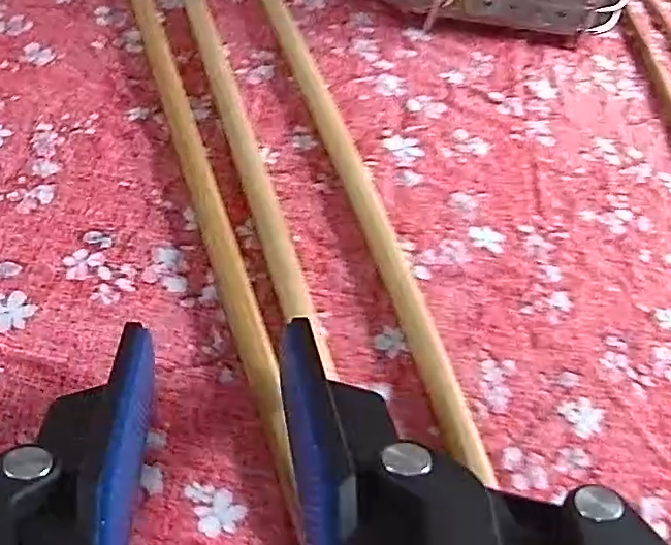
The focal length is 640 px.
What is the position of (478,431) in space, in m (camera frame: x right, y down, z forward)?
(0.035, 0.038, 0.147)

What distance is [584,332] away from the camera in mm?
170

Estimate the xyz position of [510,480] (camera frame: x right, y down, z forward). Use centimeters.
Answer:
(4.2, 4.9, 14.2)

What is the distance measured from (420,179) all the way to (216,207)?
0.063 m

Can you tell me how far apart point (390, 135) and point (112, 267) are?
9.5 centimetres

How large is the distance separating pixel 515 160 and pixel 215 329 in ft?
0.378

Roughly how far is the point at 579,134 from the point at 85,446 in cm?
19.9

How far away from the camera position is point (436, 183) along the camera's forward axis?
7.39 inches

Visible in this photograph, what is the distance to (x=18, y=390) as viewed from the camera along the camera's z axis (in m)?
0.124

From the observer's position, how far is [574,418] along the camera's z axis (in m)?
0.155

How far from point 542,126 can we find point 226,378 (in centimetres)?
14.6

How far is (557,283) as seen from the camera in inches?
6.99

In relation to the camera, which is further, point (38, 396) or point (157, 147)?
point (157, 147)

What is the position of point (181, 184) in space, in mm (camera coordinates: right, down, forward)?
(-41, -23, 165)

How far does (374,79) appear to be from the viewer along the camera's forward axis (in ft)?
0.682

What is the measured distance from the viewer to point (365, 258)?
0.545ft

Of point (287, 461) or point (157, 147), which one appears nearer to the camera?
point (287, 461)

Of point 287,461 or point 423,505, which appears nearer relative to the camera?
point 423,505

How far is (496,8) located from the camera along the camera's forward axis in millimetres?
238

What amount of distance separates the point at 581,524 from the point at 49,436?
0.074 metres

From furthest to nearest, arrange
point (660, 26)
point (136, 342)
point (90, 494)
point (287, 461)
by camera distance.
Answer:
point (660, 26), point (287, 461), point (136, 342), point (90, 494)

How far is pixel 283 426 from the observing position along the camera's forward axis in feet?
0.443

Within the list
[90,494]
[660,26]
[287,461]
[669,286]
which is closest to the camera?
[90,494]
